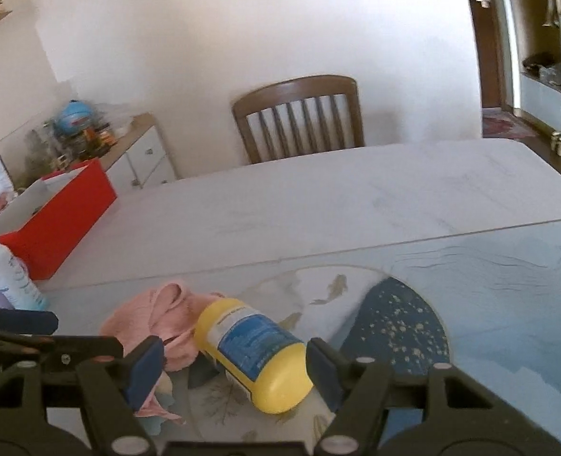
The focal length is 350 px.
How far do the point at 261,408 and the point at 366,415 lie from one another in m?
0.201

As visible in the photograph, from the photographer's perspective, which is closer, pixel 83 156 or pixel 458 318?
pixel 458 318

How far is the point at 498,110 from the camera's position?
8.380 ft

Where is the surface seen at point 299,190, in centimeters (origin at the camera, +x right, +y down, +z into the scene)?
(3.1, -5.9, 56.3)

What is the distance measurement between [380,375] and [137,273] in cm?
45.1

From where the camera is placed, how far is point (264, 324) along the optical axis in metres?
0.267

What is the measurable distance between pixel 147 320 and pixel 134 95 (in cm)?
121.1

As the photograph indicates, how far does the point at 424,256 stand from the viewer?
376 mm

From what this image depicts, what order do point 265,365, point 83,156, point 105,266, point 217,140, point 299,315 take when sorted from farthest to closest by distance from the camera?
point 217,140, point 83,156, point 105,266, point 299,315, point 265,365

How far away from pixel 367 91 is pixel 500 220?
96.2cm

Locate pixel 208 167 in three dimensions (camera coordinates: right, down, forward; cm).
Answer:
(-28.3, -24.4, 139.1)

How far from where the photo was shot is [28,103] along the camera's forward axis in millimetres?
987

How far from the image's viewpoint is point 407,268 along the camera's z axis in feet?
1.204

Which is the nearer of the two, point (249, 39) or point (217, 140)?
point (249, 39)

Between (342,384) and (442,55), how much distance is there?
4.525ft

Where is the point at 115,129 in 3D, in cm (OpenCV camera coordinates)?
(-59.7, -37.7, 117.4)

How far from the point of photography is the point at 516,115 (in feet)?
7.969

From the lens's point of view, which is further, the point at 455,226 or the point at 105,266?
the point at 105,266

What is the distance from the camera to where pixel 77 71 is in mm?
1149

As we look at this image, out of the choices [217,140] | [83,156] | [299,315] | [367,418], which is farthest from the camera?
[217,140]

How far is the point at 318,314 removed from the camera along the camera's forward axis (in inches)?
13.48

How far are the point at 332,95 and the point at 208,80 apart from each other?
44.9 centimetres

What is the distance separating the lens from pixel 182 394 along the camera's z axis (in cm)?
28.9
